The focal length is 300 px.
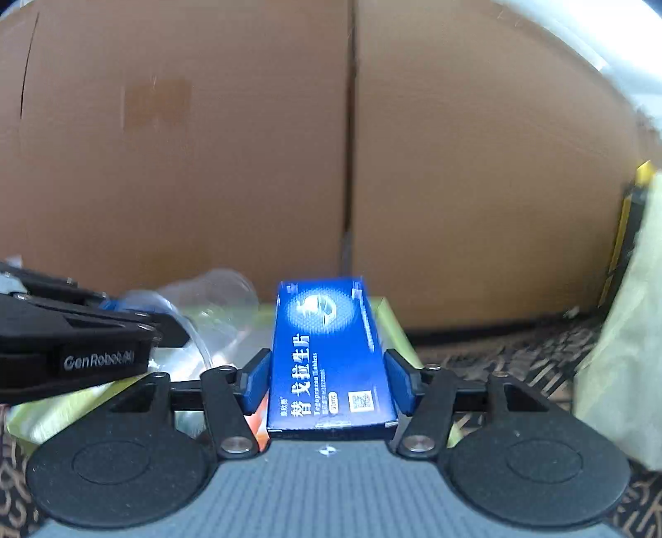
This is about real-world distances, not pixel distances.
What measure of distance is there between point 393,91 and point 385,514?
0.321 meters

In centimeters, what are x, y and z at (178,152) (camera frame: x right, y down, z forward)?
(-13.7, -11.6, 24.3)

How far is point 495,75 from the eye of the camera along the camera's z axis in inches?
10.52

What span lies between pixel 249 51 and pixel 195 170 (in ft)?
0.407

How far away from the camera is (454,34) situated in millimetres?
241

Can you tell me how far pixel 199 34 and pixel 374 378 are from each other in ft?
1.021

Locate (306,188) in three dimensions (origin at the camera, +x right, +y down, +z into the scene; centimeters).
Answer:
(-1.9, -8.5, 28.5)

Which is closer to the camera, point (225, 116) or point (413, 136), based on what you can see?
point (225, 116)

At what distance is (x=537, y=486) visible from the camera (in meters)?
0.035

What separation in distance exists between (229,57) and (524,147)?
358mm

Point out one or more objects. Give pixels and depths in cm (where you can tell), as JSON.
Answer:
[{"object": "green-rimmed tray", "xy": [393, 327]}, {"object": "blue medicine box", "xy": [331, 352], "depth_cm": 11.6}, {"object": "pale yellow bag", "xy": [621, 352]}, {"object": "dark patterned cloth", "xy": [517, 356], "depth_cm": 34.8}]

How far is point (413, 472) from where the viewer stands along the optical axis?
0.155 ft

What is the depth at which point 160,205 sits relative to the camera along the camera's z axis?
25.8 centimetres

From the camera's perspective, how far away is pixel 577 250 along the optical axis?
40.3 cm

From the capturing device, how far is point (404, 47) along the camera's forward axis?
0.795ft

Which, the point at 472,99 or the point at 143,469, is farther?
the point at 472,99

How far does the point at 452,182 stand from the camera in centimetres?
31.2

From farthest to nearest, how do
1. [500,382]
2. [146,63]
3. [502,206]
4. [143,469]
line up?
[502,206] > [146,63] > [500,382] > [143,469]
